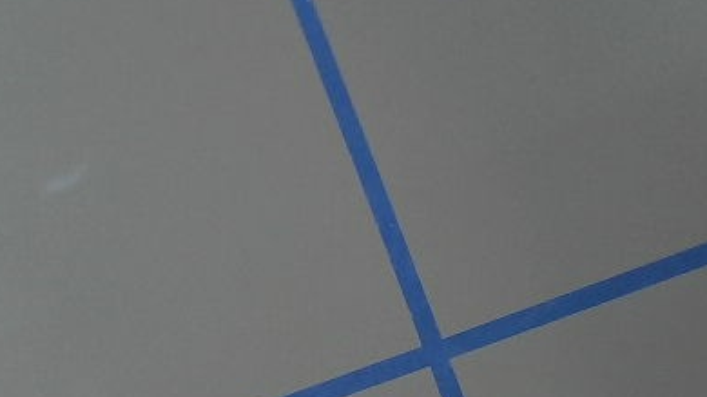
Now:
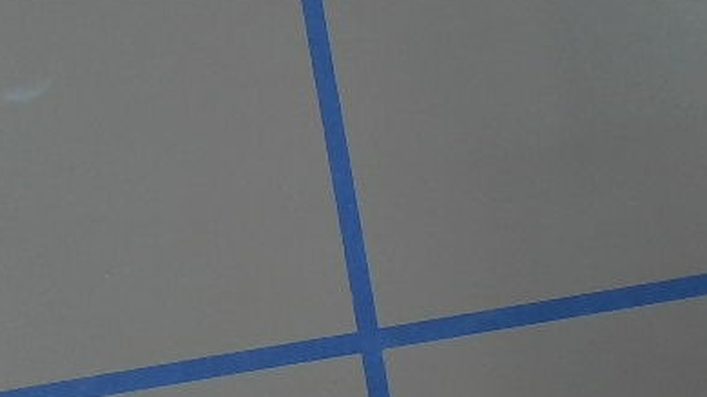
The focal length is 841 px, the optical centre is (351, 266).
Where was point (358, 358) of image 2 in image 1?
[427, 371]
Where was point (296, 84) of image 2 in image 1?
[316, 118]
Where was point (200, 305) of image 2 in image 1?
[266, 349]
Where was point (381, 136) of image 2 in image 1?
[408, 151]
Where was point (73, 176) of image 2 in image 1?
[124, 249]
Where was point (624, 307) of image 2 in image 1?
[684, 271]
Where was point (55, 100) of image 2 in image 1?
[94, 181]
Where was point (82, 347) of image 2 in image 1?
out of view
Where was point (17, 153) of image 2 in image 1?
[68, 238]
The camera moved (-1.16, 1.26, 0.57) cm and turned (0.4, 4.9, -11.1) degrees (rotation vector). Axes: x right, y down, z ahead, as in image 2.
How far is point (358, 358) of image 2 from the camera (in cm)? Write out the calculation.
Same point in image 1: (427, 371)
Lens distortion: small
Without the rotation = (427, 371) rotated by (-0.4, -4.9, 11.1) degrees = (333, 382)
Disparity in x = 333 - 358 = -25 px
Pixels from centre = 333 - 351 = -18 px
Depth = (focal length × move right - pixels from centre × move ahead) / disparity = (841 × (-1.16) - (-18) × 0.57) / (-25) = (-975.56 - (-10.26)) / (-25) = -965.3 / (-25) = 38.6 cm
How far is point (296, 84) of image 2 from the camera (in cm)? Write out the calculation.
Same point in image 1: (316, 118)
Lens distortion: small
Without the rotation = (316, 118) rotated by (-0.4, -4.9, 11.1) degrees = (273, 112)
Disparity in y = 112 - 84 = 28 px
Pixels from centre = 112 - 266 = -154 px
Depth = (focal length × move down - pixels from centre × move ahead) / disparity = (841 × 1.26 - (-154) × 0.57) / 28 = (1059.66 - (-87.78)) / 28 = 1147.44 / 28 = 41.0 cm
